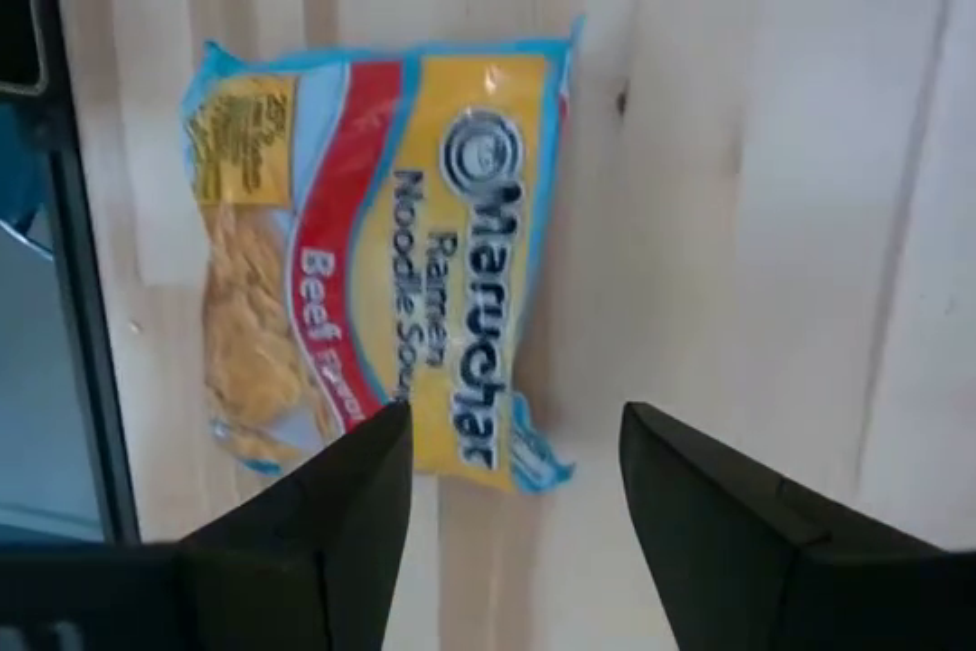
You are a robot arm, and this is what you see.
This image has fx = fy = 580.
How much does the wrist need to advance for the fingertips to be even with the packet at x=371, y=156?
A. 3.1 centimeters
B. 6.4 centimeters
B. 6.4 centimeters
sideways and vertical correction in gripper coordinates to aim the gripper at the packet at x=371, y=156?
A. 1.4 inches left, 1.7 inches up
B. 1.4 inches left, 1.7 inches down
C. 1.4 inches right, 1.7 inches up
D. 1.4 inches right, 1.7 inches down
A. 1.4 inches left, 1.7 inches up
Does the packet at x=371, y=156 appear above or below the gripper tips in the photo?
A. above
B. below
A. above
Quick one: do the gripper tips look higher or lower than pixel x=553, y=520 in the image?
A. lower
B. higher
B. higher
